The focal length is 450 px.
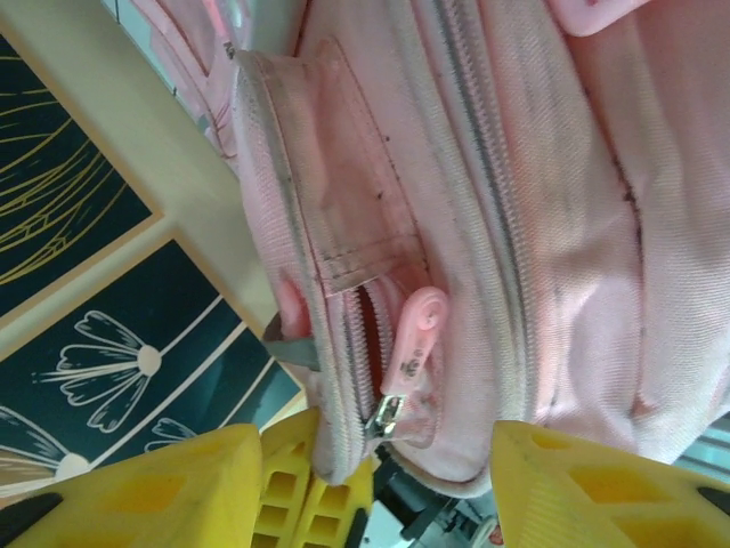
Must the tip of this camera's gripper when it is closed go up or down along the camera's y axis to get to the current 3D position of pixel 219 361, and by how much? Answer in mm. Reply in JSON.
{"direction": "down", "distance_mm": 88}

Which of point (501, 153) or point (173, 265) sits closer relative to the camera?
point (501, 153)

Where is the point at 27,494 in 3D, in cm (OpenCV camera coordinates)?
(-42.5, 27.2, 56.4)

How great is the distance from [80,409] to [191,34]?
512mm

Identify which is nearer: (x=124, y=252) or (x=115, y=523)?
(x=115, y=523)

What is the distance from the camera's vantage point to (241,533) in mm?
82

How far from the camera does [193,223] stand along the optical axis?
64.9 centimetres

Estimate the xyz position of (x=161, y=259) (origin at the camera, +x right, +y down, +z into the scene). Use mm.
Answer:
(-286, -27, 632)

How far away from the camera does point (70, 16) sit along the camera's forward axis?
0.576m

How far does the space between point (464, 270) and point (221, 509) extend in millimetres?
74

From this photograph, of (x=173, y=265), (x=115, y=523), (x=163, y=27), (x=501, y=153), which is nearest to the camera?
(x=115, y=523)

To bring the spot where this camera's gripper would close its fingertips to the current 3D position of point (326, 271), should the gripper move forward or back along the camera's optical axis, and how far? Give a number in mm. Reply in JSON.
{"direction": "forward", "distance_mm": 22}

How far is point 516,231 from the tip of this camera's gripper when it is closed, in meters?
0.059

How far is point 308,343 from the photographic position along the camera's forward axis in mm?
135

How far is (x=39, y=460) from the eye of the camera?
57.0 cm

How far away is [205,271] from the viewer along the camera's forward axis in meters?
0.659

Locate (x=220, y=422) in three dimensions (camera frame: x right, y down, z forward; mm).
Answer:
(-214, 214, 667)

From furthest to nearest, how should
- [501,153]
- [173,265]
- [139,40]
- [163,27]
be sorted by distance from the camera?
[173,265] → [139,40] → [163,27] → [501,153]

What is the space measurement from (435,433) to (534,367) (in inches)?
1.75

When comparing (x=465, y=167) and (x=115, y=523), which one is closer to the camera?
(x=115, y=523)

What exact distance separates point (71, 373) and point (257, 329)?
249 mm

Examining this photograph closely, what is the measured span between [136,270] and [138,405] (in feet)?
0.616

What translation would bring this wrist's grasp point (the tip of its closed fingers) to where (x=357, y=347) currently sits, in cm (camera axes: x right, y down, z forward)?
(-0.4, -1.6, 2.9)

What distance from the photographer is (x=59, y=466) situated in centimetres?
58.0

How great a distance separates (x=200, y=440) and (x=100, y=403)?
0.624 metres

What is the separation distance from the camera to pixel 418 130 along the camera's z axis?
0.109 metres

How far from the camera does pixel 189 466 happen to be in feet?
0.233
